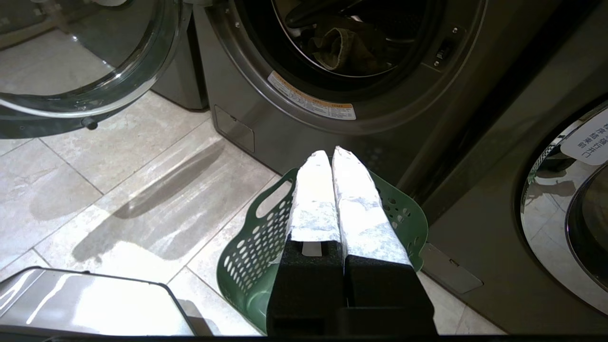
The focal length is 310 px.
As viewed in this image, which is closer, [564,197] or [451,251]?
[564,197]

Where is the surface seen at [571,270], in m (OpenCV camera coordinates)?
(0.496, 0.184, 0.565)

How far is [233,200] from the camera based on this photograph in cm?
94.1

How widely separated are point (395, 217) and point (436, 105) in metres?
0.25

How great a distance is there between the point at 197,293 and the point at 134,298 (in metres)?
0.26

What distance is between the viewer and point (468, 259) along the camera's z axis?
0.72 metres

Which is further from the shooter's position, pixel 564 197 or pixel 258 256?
pixel 258 256

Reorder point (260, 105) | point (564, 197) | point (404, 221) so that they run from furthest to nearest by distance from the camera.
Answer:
point (260, 105), point (404, 221), point (564, 197)

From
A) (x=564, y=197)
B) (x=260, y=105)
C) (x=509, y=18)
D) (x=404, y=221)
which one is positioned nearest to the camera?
(x=509, y=18)

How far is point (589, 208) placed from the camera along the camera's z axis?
49.1 centimetres

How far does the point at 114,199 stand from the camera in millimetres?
896

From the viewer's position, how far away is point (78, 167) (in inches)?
36.98

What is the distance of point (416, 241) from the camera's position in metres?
0.62

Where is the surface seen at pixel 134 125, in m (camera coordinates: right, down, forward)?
(-0.594, -0.162, 1.059)

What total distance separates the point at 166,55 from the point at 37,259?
62.5 centimetres

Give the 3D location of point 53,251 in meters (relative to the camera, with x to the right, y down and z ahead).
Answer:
(-0.658, 0.209, 0.794)

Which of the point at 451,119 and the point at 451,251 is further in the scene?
the point at 451,251

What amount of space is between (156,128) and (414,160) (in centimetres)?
86.7

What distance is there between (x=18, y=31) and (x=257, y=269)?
4.411 ft

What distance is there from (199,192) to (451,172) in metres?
0.70

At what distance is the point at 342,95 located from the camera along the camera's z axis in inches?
26.05

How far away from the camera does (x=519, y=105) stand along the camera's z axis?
47.4cm

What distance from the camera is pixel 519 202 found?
0.56m
